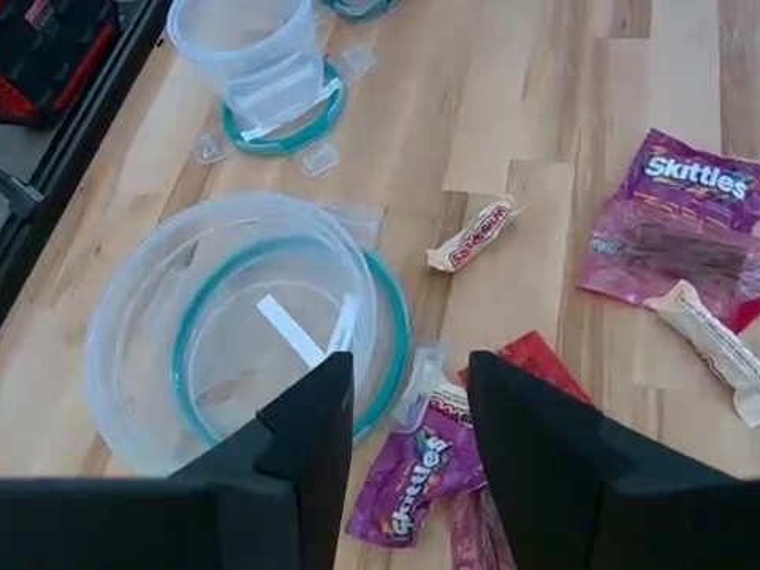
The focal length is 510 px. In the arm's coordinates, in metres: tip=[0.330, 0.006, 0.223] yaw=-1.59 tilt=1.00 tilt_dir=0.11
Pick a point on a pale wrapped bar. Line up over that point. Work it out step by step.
Pale wrapped bar: at (716, 342)
Where the gripper would land: (465, 552)
Offset right in the picture ≈ 0.151 m
Offset up in the picture ≈ 0.095 m
Picture right, in the arm's axes = (cos(yaw), sin(yaw)) = (cos(-1.59), sin(-1.59)) = (-0.019, -1.000)
Picture up, in the arm's axes = (-sin(yaw), cos(yaw)) = (1.000, -0.019)
Move = offset right * picture right + offset up * picture up = 0.151 * (-0.019, -1.000) + 0.095 * (1.000, -0.019) = (0.092, -0.153) m
New position = tip + move = (0.330, 0.006) + (0.092, -0.153) = (0.422, -0.147) m
Distance to move = sqrt(0.092^2 + (-0.153)^2) = 0.179 m
Lined up already (within 0.02 m)? 0.179 >= 0.02, so no
